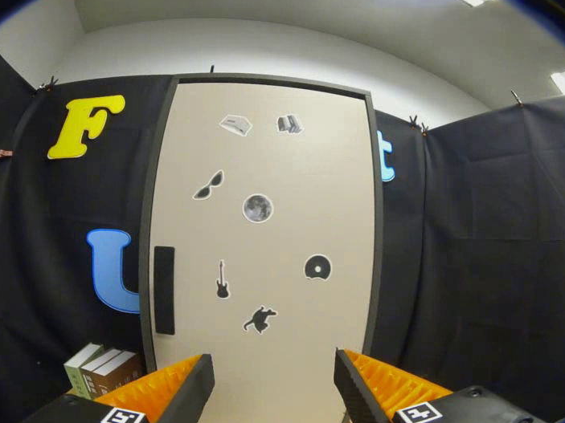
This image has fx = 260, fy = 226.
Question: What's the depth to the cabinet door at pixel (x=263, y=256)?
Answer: About 15 inches from the camera.

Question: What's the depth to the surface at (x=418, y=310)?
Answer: About 39 inches from the camera.

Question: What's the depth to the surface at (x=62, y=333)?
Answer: About 23 inches from the camera.

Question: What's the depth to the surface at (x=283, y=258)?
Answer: About 15 inches from the camera.

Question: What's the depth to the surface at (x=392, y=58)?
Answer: About 69 inches from the camera.

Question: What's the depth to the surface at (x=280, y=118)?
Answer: About 17 inches from the camera.

